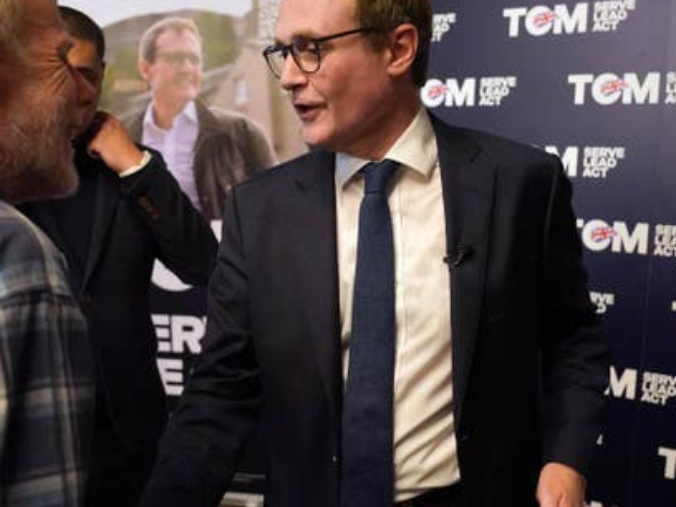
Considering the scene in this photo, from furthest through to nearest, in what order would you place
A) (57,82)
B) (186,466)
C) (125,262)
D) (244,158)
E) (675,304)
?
(244,158) > (675,304) > (125,262) > (186,466) > (57,82)

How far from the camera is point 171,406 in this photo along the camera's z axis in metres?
3.49

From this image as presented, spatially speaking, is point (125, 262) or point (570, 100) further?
point (570, 100)

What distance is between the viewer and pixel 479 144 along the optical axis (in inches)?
61.3

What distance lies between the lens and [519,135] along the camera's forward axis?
2663 mm

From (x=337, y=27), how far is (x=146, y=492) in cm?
87

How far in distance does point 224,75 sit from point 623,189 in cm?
156

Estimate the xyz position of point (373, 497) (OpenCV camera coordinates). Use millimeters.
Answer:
(59, 405, 1377)

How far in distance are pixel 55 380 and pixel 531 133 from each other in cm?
211

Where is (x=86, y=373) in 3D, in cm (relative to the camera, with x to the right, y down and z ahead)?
(-25, 12, 83)

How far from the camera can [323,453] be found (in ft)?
4.68

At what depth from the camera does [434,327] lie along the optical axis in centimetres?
143

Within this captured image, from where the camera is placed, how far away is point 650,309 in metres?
2.50

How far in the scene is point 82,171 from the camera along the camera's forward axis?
6.50 ft

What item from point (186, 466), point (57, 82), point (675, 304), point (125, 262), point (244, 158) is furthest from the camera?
point (244, 158)

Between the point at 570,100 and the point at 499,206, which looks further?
the point at 570,100

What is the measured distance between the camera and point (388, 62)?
155 centimetres

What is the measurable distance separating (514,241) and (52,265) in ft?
2.93

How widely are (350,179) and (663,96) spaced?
1297 mm

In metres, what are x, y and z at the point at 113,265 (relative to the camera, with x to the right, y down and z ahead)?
(-0.52, 0.03, 1.93)

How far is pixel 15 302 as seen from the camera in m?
0.76

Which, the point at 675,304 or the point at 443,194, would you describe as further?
the point at 675,304

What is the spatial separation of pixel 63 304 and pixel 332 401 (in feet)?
2.25
